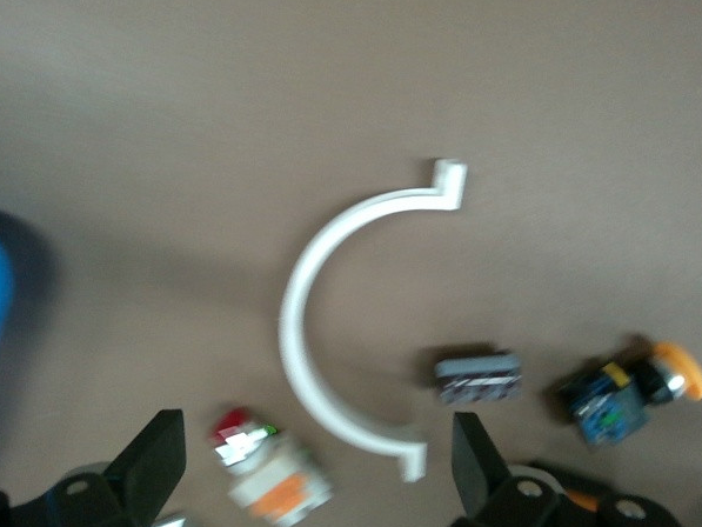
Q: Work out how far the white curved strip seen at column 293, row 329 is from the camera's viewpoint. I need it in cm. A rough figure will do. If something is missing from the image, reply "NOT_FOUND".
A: about 26 centimeters
